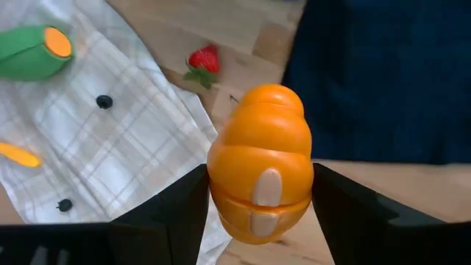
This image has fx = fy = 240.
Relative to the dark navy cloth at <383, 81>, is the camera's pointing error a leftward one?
yes
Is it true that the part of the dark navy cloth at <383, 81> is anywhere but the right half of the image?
no
